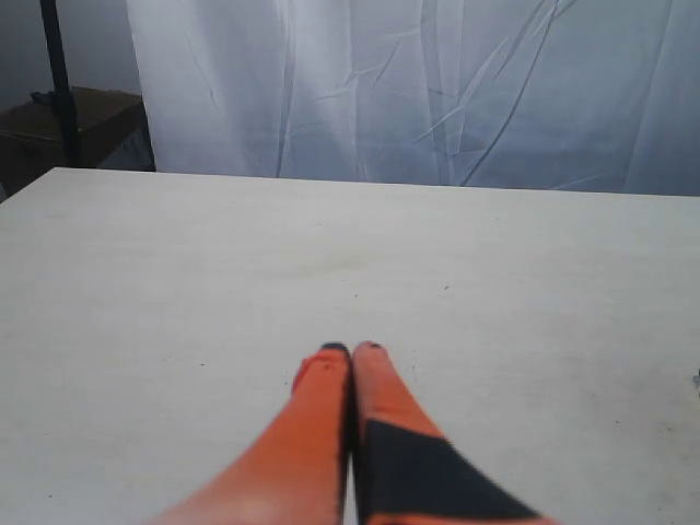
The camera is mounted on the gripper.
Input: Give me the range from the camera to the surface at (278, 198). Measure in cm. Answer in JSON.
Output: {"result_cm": 63.9}
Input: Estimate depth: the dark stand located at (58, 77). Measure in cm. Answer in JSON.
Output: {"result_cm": 74.8}
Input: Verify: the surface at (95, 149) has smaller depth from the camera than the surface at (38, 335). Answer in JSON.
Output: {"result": false}
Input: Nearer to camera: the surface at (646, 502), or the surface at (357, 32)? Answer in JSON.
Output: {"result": "surface at (646, 502)"}
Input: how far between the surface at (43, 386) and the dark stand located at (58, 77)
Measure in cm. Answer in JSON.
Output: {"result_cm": 53.4}
